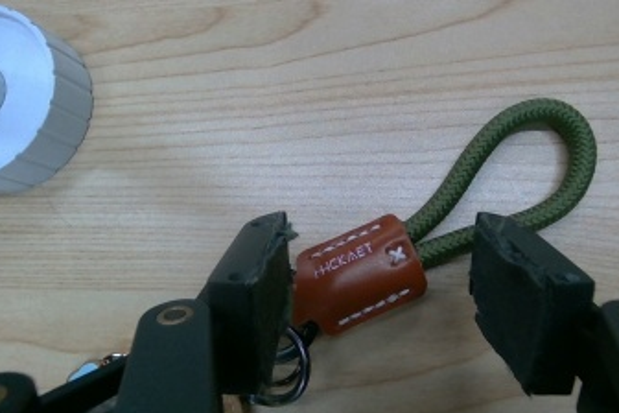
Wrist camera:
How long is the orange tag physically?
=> 1.5 in.
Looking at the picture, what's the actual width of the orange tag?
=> 1.0 in.
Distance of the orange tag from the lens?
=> 4.4 in.
